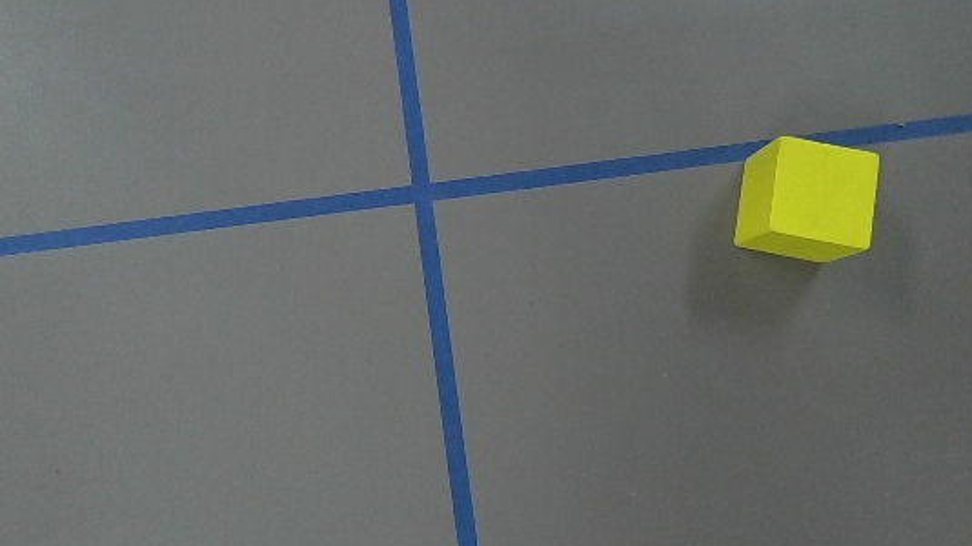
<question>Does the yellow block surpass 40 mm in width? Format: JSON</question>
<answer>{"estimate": true}</answer>
